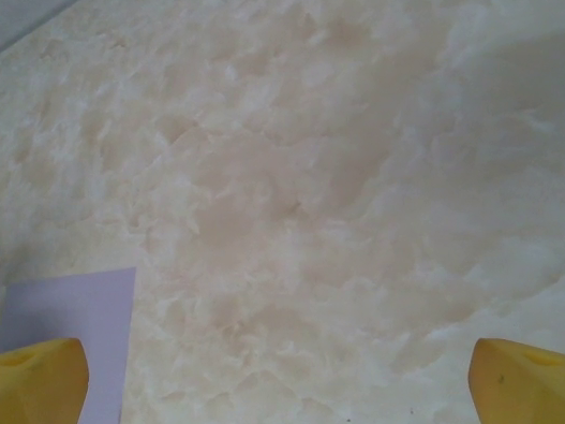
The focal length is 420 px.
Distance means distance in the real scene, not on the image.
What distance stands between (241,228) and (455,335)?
15.2cm

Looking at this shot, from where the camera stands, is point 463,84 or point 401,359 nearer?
point 401,359

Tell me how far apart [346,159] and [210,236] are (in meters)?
0.115

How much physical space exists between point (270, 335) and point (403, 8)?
230mm

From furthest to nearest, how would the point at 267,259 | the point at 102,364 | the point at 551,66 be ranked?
the point at 102,364 > the point at 267,259 > the point at 551,66

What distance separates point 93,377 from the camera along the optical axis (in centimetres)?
33.4

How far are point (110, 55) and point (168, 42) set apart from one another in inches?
3.63

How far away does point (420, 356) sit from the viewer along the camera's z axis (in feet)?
0.710

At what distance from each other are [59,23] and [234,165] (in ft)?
1.340

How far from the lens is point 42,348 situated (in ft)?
0.277

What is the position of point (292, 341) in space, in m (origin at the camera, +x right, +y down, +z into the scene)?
(0.006, 0.078, 0.255)

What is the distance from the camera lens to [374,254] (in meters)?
0.243

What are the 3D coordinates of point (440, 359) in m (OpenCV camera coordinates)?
(0.078, 0.073, 0.211)

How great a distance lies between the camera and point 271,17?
1.112 ft

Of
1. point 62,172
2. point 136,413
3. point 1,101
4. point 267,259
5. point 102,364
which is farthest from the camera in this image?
point 1,101

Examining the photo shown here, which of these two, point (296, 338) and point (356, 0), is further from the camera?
point (356, 0)

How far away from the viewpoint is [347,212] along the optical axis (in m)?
0.259

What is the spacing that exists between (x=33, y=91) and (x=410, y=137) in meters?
0.496

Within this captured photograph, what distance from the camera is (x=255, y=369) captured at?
26.2 cm

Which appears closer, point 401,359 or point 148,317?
point 401,359

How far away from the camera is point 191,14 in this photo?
1.302ft

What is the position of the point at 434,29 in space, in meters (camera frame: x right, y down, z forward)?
(0.095, -0.114, 0.261)

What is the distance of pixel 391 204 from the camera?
0.806 feet
